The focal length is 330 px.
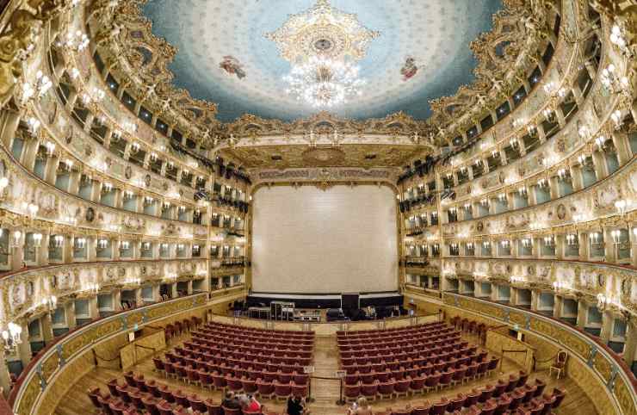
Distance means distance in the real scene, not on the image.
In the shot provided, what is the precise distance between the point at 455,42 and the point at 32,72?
16733 millimetres

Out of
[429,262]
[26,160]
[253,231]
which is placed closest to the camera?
[26,160]

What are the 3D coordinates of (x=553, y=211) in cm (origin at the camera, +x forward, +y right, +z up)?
(1480, 1049, -17)

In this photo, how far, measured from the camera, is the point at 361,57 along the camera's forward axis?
670 inches

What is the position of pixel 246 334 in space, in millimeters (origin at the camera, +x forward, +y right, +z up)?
(18516, -4021, -7102)

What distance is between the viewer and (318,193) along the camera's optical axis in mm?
31141

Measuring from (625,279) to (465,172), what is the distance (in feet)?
48.3

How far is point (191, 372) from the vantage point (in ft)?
41.6

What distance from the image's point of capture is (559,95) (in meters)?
14.0

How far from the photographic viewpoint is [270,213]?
102ft

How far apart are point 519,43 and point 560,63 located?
2562 mm

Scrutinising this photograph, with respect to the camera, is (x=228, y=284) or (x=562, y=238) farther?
(x=228, y=284)

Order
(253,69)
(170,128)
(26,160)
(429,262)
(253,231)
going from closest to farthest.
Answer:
(26,160)
(253,69)
(170,128)
(429,262)
(253,231)

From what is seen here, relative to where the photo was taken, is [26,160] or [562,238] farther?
[562,238]

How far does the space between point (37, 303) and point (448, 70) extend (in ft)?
68.4

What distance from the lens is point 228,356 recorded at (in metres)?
14.5

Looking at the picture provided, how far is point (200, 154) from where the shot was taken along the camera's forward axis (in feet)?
84.7

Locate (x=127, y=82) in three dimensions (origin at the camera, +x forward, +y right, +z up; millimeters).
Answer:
(17375, -10008, 6574)

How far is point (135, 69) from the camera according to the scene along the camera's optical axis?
55.9 ft

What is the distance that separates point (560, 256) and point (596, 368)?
5316mm

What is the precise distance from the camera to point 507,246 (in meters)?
19.0

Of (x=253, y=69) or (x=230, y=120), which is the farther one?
(x=230, y=120)

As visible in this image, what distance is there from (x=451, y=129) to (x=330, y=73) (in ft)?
37.3
